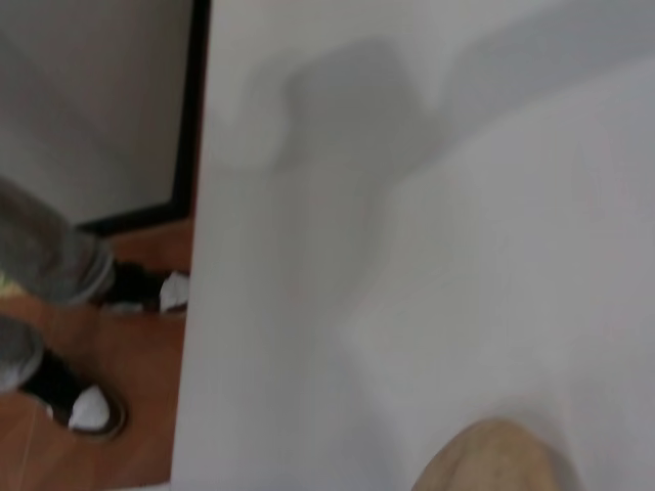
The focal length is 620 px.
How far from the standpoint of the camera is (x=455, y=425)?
0.888ft

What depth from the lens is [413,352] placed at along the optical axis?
0.295 m

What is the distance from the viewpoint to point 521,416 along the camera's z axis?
0.857 feet
